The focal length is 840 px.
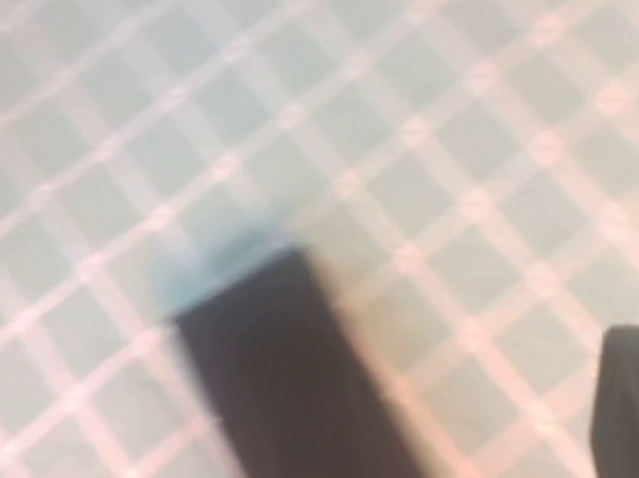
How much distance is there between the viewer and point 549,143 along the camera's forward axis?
421 mm

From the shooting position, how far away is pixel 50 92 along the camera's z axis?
46.9cm

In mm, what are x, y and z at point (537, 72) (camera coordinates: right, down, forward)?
(112, -86, 431)

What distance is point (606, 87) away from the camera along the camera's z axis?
424 millimetres

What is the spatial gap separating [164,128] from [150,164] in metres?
0.021

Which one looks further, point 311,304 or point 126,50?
point 126,50

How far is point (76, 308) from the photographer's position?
43.2 centimetres

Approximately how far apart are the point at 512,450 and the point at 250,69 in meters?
0.238

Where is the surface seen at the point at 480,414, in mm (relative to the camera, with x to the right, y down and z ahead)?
(75, 82, 392)

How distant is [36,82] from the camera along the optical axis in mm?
472

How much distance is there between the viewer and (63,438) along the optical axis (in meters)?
0.413

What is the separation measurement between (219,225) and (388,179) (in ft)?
0.296

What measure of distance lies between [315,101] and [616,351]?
1.149 feet

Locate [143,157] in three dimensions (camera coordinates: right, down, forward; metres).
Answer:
(-0.093, -0.044, 0.451)

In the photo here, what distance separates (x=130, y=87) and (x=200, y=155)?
5.8cm

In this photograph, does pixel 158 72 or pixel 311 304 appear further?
pixel 158 72

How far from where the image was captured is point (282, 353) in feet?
1.198

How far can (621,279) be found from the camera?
0.400m

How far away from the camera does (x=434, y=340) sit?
1.325 feet

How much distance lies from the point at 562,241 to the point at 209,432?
0.194 meters
